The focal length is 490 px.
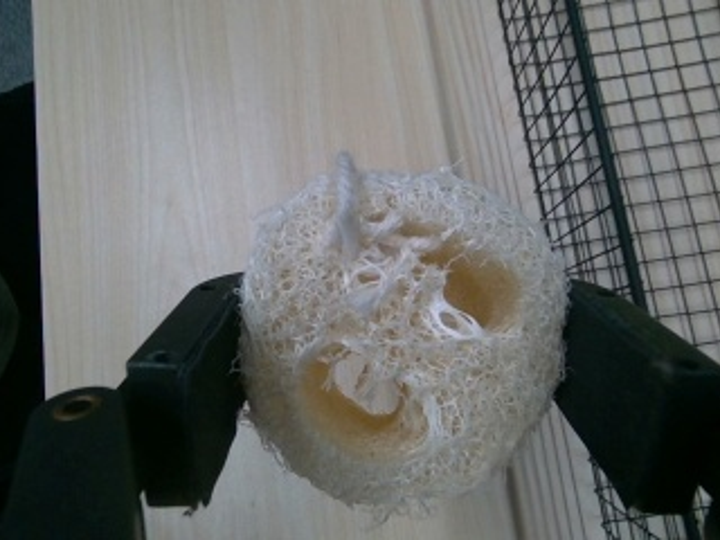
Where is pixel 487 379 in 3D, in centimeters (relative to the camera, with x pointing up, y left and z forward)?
(-1.6, -1.8, 7.1)

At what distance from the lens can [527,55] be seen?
0.240 meters

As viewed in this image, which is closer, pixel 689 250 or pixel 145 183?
pixel 689 250

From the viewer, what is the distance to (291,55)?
251 millimetres

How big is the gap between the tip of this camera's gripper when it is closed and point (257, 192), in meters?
0.147

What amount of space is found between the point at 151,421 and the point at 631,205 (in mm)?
227

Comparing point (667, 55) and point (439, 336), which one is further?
point (667, 55)

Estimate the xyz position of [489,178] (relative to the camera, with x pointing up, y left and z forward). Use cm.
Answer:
(4.3, -6.2, 23.4)

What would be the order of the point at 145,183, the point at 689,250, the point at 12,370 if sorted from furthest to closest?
the point at 12,370
the point at 145,183
the point at 689,250

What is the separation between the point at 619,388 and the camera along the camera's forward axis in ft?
0.236

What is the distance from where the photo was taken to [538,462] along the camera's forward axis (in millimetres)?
213

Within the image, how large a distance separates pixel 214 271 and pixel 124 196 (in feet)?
0.203

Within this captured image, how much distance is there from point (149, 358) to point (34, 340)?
342mm

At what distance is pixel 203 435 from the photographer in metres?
0.071

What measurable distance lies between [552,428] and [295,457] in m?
0.173

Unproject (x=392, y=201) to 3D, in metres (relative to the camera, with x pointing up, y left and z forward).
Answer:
(0.010, -0.005, 0.070)

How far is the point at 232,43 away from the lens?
25.4 centimetres

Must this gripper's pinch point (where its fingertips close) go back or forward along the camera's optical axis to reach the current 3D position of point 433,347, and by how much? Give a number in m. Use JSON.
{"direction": "back", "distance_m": 0.042}

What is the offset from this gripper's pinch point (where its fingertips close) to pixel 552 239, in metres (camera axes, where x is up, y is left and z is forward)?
(0.020, -0.082, 0.115)

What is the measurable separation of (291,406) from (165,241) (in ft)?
0.624

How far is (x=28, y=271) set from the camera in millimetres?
345

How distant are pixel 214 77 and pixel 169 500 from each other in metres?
0.231

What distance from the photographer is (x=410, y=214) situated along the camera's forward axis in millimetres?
70

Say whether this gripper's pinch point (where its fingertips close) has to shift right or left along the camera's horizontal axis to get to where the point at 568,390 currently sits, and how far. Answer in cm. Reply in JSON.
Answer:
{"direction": "right", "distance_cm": 2.9}

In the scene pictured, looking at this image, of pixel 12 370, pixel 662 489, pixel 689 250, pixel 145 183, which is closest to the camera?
pixel 662 489

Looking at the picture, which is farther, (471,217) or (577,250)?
(577,250)

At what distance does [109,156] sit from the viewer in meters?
0.248
